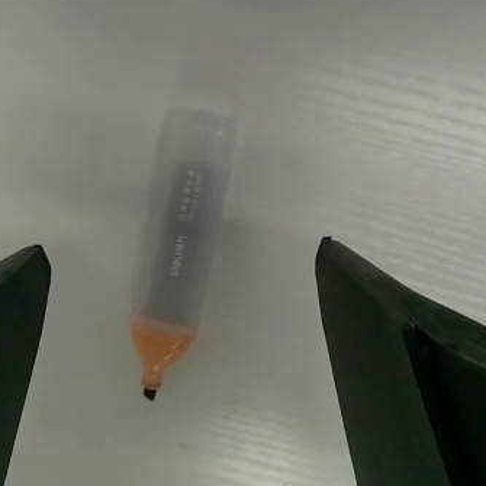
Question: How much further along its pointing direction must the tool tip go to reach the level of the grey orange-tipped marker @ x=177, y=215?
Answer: roughly 4.2cm

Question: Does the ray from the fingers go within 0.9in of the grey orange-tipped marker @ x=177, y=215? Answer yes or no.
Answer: no

